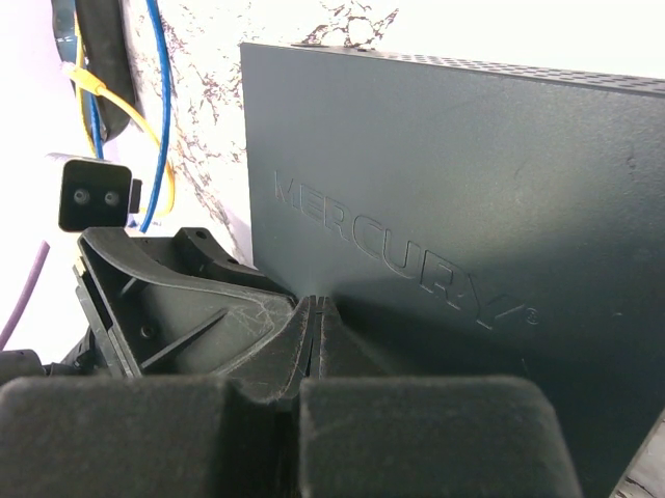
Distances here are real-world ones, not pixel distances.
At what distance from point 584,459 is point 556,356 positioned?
0.074ft

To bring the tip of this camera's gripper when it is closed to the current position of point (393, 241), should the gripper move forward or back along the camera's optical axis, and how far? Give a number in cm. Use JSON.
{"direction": "back", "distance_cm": 3.5}

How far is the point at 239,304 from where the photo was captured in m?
0.176

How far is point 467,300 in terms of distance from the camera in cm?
9.9

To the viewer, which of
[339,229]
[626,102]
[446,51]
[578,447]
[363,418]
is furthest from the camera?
[339,229]

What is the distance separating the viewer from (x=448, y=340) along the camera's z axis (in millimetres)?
107

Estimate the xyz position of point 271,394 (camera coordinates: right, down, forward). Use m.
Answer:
(-0.010, 0.023, 0.065)

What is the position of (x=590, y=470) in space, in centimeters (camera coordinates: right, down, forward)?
(5.3, 4.5, 8.3)

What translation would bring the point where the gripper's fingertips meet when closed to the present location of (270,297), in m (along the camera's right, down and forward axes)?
(-0.021, 0.000, 0.022)

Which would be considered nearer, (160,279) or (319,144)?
(319,144)

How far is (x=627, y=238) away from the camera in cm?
6.7

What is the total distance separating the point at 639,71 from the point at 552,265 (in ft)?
0.140

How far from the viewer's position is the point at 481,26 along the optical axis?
0.103 meters

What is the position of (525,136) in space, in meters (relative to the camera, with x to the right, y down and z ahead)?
(0.036, -0.022, 0.076)

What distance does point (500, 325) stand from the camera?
93 millimetres

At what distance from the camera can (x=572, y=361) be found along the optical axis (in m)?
0.081

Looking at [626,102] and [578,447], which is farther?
[578,447]

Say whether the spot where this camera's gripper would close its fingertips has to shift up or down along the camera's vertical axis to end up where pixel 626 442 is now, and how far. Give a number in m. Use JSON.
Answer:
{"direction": "down", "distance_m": 0.017}

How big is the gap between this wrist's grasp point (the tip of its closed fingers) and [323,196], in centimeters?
4.0

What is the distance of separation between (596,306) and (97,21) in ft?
1.355

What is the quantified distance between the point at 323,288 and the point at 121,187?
166 millimetres

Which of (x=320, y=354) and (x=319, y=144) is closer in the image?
(x=320, y=354)

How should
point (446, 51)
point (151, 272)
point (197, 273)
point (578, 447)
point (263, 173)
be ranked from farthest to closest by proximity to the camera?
point (197, 273), point (151, 272), point (263, 173), point (446, 51), point (578, 447)

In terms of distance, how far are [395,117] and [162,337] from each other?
155 mm

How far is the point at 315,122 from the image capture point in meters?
0.128

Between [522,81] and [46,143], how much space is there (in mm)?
610

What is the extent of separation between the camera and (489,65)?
0.090 m
